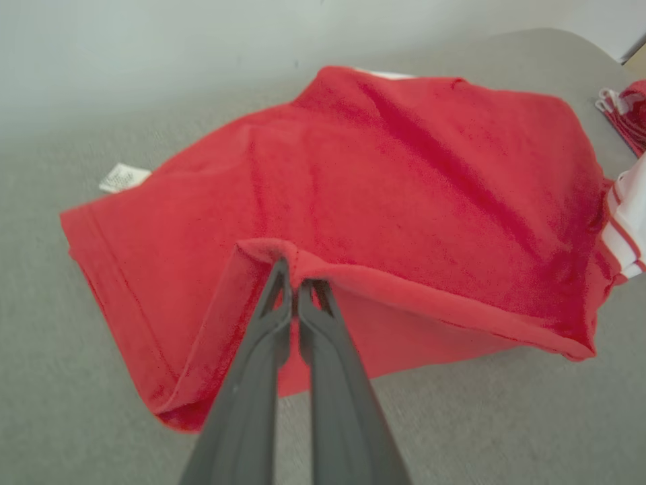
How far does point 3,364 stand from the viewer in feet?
0.588

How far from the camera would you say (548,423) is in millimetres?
221

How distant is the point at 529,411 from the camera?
22.1 centimetres

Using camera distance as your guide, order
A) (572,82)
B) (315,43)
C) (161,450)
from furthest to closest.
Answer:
(572,82) > (315,43) > (161,450)

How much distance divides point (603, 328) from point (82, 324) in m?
0.372

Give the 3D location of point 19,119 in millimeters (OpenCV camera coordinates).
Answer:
(-313, -127, 298)

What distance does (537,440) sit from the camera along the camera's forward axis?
214 mm

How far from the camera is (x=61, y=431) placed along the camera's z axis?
0.554 feet

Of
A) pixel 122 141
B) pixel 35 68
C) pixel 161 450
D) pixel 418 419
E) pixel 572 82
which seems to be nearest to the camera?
pixel 161 450

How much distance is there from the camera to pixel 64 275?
0.695 feet

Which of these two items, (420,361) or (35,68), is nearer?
(420,361)

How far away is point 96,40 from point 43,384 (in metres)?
0.300

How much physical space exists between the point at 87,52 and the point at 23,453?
331mm

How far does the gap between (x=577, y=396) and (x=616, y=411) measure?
3.2 cm

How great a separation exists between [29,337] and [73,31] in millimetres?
268

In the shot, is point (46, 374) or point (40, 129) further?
point (40, 129)

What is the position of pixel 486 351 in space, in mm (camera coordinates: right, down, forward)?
(108, 72, 229)

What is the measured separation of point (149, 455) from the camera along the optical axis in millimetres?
171

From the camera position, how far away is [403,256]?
252mm

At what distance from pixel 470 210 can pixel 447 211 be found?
0.022m

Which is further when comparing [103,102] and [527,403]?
[103,102]

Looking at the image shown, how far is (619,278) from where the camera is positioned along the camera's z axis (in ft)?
0.850

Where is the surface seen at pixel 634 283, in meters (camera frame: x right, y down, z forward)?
(0.261, 0.035, 0.289)
